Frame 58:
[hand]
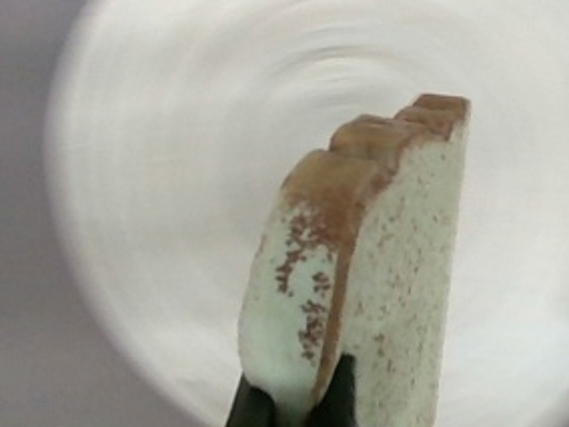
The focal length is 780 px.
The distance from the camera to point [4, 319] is 52 cm.
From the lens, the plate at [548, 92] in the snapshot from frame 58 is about 35 cm away.
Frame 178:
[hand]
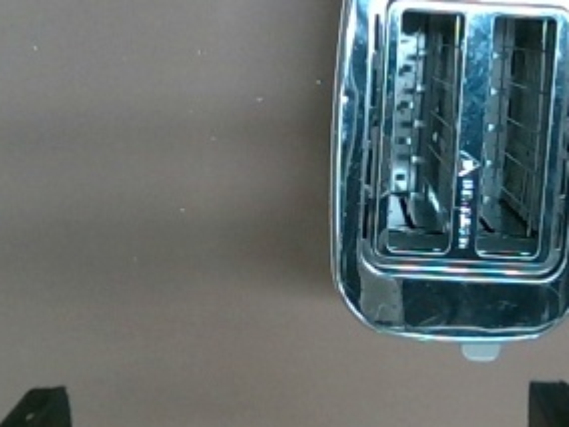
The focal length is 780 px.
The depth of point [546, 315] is 46 cm.
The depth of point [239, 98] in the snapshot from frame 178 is 62 cm.
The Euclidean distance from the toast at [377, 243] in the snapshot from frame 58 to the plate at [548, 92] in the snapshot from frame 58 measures 23 cm.
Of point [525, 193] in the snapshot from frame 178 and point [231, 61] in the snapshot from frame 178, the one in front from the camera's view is point [525, 193] in the snapshot from frame 178.
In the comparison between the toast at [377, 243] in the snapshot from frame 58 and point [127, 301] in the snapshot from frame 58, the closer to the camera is the toast at [377, 243] in the snapshot from frame 58.
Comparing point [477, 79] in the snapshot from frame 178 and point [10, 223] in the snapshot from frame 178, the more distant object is point [10, 223] in the snapshot from frame 178.
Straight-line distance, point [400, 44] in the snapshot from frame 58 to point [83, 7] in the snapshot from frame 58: 19 cm.
